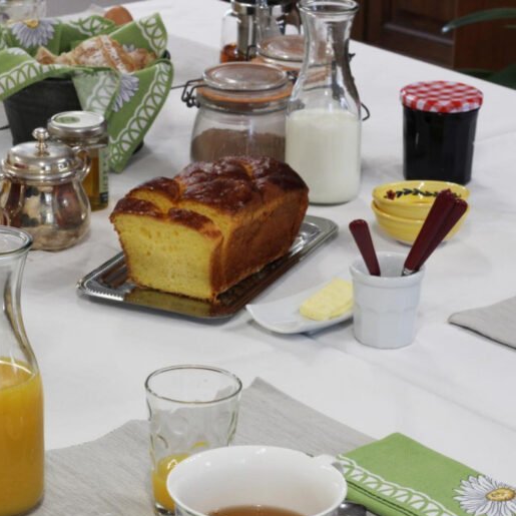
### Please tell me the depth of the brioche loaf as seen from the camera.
6.2ft

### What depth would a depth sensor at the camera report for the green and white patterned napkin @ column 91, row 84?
7.2ft

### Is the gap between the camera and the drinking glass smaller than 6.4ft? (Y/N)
Y

